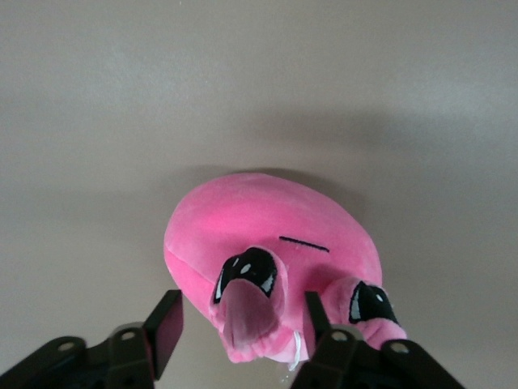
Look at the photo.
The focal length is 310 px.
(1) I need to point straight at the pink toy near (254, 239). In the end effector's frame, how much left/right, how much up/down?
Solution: right 0.6 cm and up 3.3 cm
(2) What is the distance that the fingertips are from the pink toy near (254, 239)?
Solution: 5.1 cm
